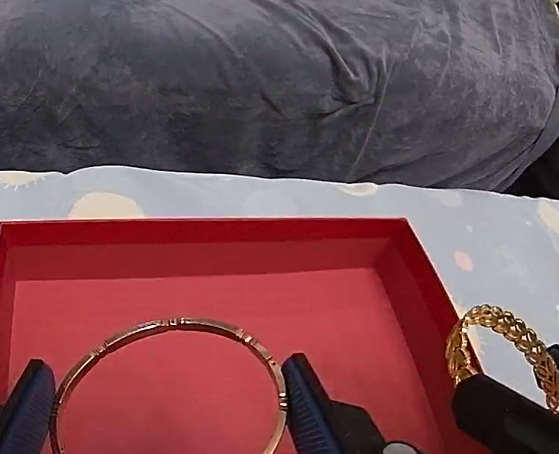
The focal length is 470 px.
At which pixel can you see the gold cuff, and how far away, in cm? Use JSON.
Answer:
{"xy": [505, 330], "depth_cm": 17.0}

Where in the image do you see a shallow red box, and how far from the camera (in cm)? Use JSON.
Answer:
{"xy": [415, 272], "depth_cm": 28.5}

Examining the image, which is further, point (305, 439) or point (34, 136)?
point (34, 136)

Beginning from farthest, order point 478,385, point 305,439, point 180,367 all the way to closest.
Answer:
1. point 180,367
2. point 478,385
3. point 305,439

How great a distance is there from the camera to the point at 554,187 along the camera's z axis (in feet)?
3.511

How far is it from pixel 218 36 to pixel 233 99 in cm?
10.8

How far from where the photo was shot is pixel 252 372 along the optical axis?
24.5 centimetres

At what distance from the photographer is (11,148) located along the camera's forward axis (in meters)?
0.652

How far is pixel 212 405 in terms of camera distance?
0.226 metres

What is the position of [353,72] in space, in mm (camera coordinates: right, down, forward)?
(137, -263, 783)

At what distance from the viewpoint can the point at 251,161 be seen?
87.4 centimetres

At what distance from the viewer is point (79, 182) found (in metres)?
0.304

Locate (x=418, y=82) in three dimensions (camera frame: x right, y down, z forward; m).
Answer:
(0.272, -0.266, 0.834)

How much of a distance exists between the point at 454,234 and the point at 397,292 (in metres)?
0.117

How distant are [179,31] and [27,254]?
541 millimetres

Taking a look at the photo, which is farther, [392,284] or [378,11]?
[378,11]

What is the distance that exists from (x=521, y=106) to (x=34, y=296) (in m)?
1.064

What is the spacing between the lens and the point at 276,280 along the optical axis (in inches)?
11.54

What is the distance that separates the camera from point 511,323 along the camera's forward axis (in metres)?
0.170

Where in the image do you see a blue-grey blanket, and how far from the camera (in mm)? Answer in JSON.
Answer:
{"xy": [125, 13], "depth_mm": 638}
